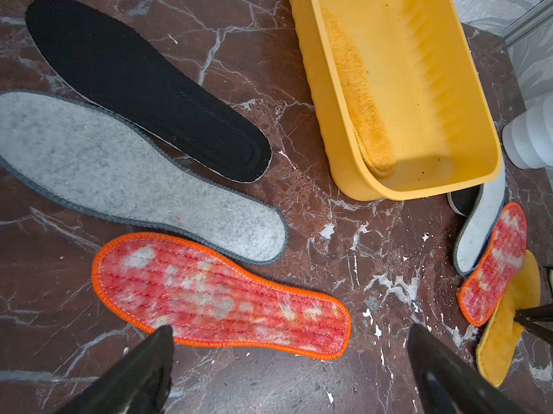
In the gripper's frame, what's the up/down move from the current aim to the black insole seen at (105, 61)?
Answer:
Looks like 10.3 centimetres up.
displacement to the light grey felt insole seen at (91, 163), fingertip origin, gripper axes
Answer:
Move the gripper 16.5 centimetres left, 3.1 centimetres up and 12.4 centimetres forward.
How far ahead of the fingertips, along the gripper's axis, is the black insole seen at (105, 61)?
Answer:
Close to 18.1 centimetres.
Which way is the black insole seen at (105, 61) from the fingertips, left or right, and how far?
Answer:
16.9 centimetres left, more or less.
how much to nudge the hand left or right for the red-orange insole seen at (163, 281)
Answer:
Best guess: 10.8 centimetres left.
